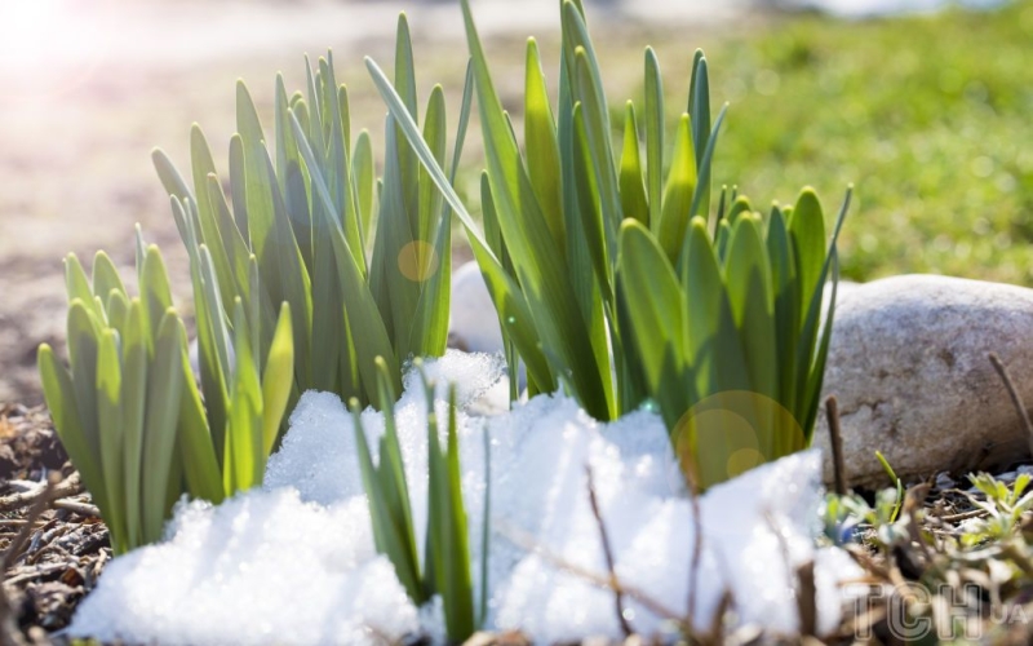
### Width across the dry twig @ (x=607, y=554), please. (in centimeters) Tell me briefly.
The dry twig @ (x=607, y=554) is roughly 0.3 cm across.

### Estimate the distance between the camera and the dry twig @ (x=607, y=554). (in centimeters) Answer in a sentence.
The dry twig @ (x=607, y=554) appears at a camera distance of 56.2 cm.

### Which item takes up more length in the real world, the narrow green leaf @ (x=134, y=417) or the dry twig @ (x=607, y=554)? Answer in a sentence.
When sizing up the narrow green leaf @ (x=134, y=417) and the dry twig @ (x=607, y=554), the larger one is the narrow green leaf.

